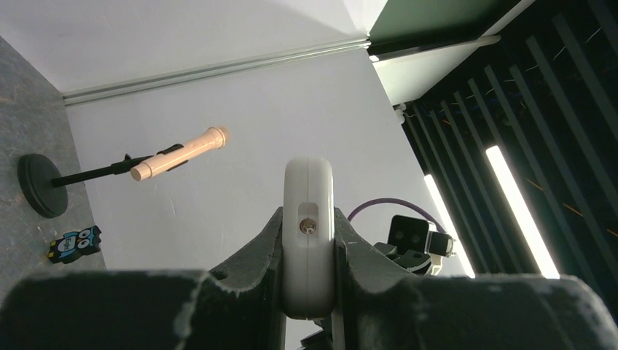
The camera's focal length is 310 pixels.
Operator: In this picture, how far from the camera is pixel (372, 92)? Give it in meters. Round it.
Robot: I'd estimate 1.09 metres.
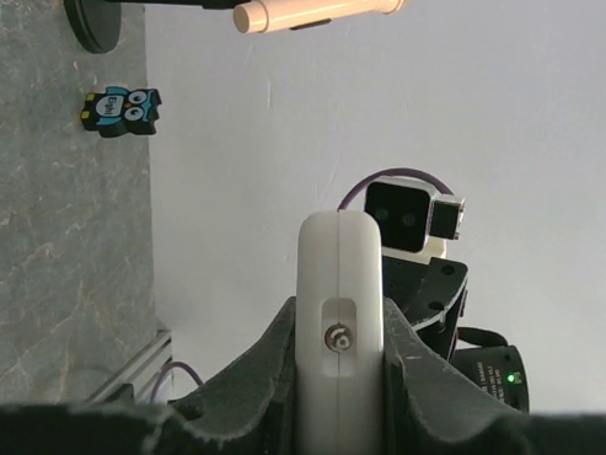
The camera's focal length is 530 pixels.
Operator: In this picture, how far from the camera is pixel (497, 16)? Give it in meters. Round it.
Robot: I'd estimate 0.81 metres.
